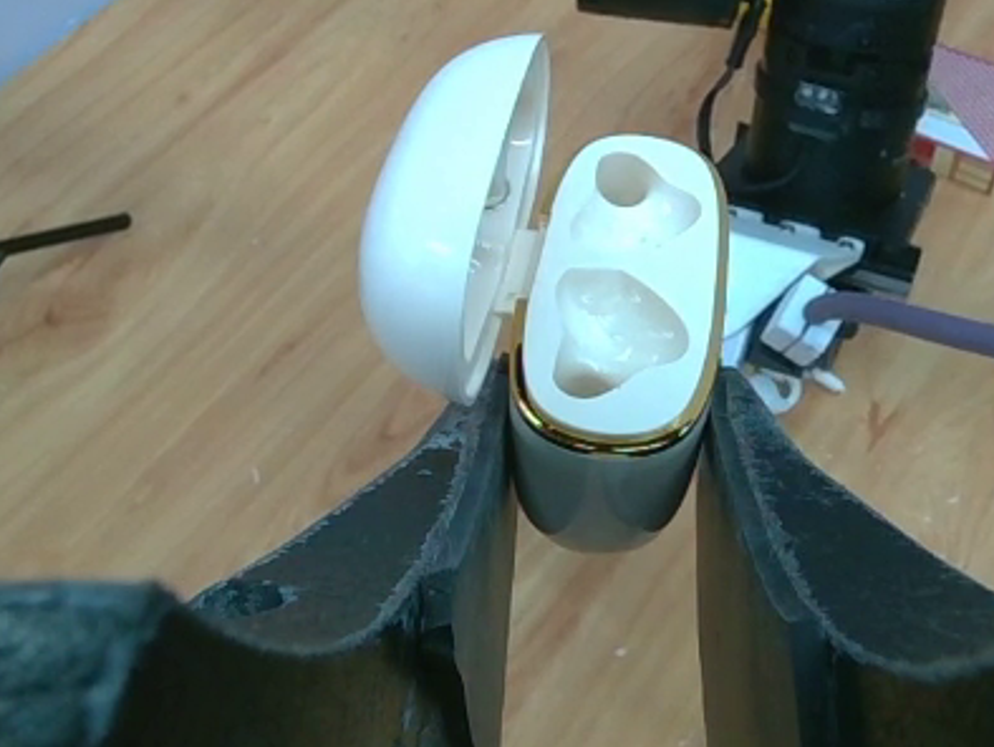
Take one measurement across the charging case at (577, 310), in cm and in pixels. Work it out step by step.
Physical size ≈ 4.2 cm
Endpoints: (384, 167), (708, 408)
Apparent size = √((708 − 384)² + (408 − 167)²) = 404 px
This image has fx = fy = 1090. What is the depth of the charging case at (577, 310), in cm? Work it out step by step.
Depth = focal length × physical size / apparent size = 1090 × 4.2 / 404 = 11.3 cm
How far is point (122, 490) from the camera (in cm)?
46.7
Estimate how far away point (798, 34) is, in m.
0.35
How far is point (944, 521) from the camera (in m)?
0.44
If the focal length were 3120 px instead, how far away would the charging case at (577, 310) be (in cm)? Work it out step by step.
Depth = focal length × physical size / apparent size = 3120 × 4.2 / 404 = 32.4 cm
